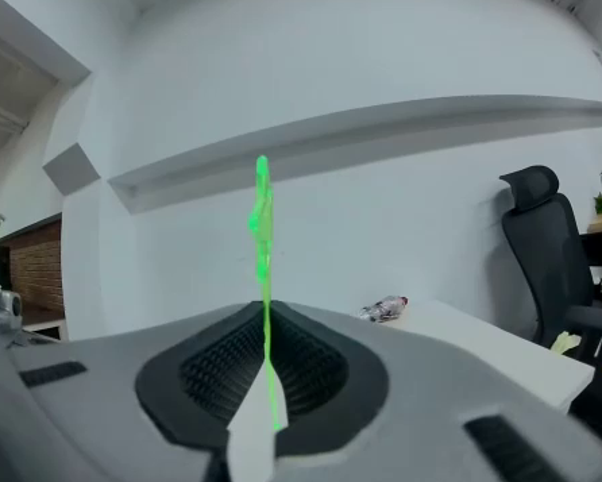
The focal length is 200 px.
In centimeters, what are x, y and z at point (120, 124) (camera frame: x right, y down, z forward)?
(-92.1, -57.5, 68.6)

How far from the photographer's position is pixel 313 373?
0.082 metres

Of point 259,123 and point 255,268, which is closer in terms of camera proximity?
point 259,123

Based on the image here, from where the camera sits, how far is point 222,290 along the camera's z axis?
0.802 metres

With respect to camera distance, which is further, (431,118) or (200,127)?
(431,118)

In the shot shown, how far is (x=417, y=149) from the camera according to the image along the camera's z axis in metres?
0.787

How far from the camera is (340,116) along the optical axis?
677 millimetres

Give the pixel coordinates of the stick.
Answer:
(265, 255)

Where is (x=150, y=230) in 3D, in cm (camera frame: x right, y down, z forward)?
(-72.1, -3.0, 82.3)

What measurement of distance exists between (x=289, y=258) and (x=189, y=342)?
28.58 inches

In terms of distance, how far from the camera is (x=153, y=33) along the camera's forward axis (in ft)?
2.336

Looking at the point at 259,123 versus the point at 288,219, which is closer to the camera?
the point at 259,123

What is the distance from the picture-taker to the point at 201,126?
663 mm

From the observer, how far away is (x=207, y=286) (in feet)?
2.638

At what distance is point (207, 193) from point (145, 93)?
67.9 centimetres

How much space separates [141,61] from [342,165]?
54.13 inches

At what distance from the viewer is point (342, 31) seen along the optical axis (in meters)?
0.658

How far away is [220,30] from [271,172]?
893mm
